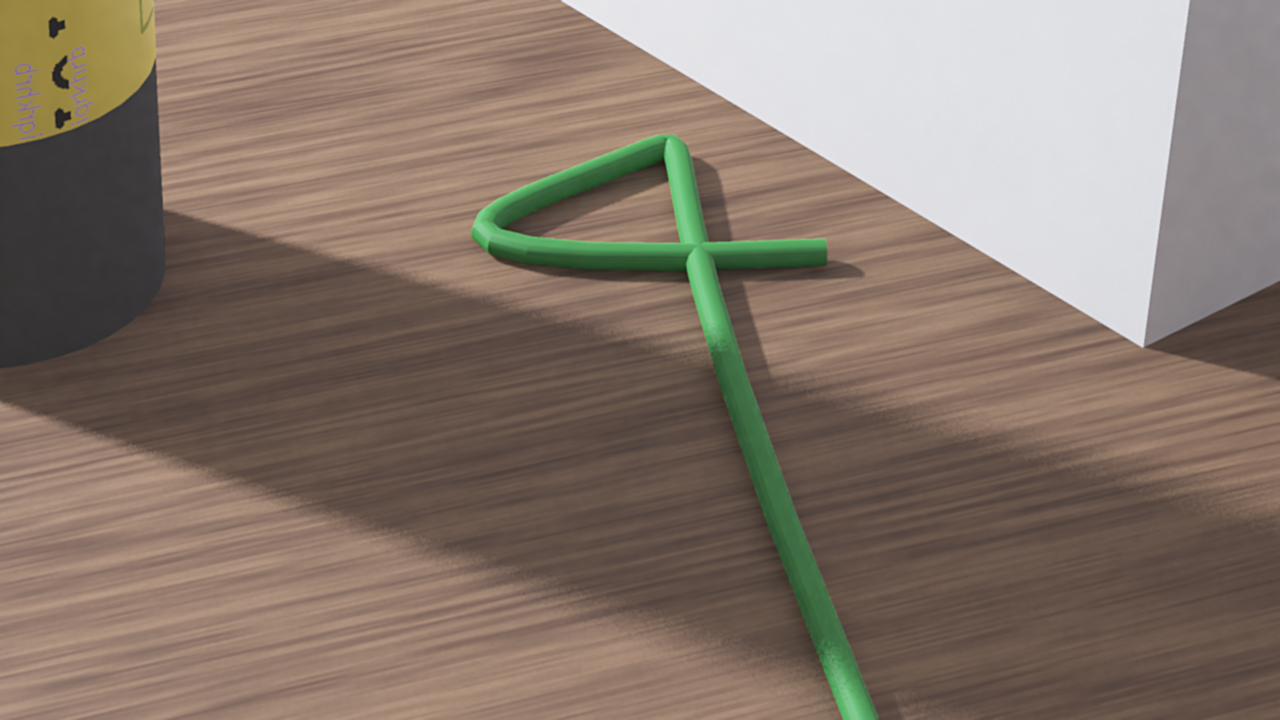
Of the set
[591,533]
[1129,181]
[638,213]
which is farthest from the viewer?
[638,213]

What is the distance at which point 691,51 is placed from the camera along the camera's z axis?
638mm

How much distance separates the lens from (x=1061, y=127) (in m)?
0.568

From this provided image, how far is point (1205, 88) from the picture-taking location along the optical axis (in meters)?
0.549

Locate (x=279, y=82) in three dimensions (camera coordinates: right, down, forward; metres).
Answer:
(-0.065, -0.050, 0.634)

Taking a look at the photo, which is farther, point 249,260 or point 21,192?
point 249,260

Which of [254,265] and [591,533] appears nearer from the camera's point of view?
[591,533]

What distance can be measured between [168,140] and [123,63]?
0.073m

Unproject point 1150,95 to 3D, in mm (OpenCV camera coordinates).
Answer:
(79, -41, 550)

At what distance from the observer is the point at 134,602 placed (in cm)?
50.7

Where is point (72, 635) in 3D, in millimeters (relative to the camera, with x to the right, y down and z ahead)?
(-80, 39, 500)

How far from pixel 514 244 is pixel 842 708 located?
0.417ft

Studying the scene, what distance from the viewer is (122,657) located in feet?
1.627

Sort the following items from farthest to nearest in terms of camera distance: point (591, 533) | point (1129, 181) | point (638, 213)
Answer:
point (638, 213)
point (1129, 181)
point (591, 533)

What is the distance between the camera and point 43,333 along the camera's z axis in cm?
55.5

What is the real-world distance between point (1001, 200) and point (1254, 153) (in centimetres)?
4.4

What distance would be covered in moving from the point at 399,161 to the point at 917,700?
0.542ft

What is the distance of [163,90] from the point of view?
2.068ft

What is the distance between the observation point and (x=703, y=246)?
584 millimetres

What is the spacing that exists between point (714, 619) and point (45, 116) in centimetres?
12.8

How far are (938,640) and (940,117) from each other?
0.118m

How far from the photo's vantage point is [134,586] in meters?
0.510

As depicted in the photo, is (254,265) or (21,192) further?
(254,265)
